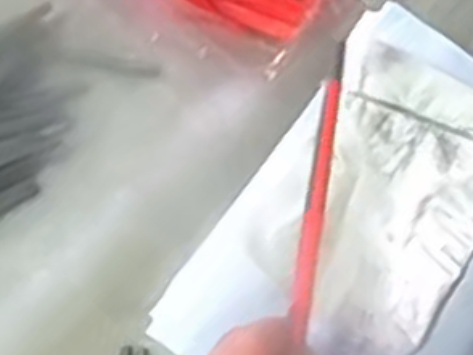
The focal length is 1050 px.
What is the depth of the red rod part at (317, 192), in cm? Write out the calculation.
Endpoints: (341, 43), (297, 340)
Physical size ≈ 7.9 cm
Apparent size = √((341 − 297)² + (340 − 43)²) = 300 px
Depth = focal length × physical size / apparent size = 1050 × 7.9 / 300 = 27.6 cm
